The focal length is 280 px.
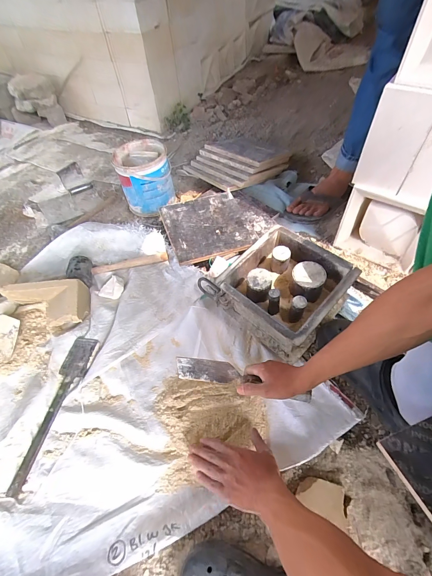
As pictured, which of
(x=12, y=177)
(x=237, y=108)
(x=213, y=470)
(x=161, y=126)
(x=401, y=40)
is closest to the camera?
(x=213, y=470)

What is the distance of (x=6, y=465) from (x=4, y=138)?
141.7cm

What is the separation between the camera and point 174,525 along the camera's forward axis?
46.0cm

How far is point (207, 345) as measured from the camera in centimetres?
68.4

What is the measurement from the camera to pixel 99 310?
2.409 ft

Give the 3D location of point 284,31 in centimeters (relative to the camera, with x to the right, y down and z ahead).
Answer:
(48.3, -182.2, 197.3)

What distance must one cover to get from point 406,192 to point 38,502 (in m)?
0.95

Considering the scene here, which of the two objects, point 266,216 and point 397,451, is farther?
point 266,216

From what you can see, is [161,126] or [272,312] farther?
[161,126]

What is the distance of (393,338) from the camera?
0.38 m

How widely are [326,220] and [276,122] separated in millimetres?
752

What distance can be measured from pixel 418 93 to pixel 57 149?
4.415ft

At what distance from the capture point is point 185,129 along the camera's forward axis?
4.378 ft

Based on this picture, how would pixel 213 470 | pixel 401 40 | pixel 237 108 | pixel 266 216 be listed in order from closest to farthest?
pixel 213 470 → pixel 401 40 → pixel 266 216 → pixel 237 108

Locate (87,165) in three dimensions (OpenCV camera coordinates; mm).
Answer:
(-548, -523, 1185)

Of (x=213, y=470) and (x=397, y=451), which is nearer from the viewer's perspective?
(x=397, y=451)

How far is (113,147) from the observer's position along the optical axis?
1291 millimetres

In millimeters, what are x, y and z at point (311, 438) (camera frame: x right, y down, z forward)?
(184, 290, 537)

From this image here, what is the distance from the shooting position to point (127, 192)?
909mm

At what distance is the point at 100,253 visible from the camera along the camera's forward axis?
88.1cm

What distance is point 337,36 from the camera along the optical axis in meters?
2.11

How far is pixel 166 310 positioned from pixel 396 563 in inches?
24.68

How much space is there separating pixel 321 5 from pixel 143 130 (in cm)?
182.7
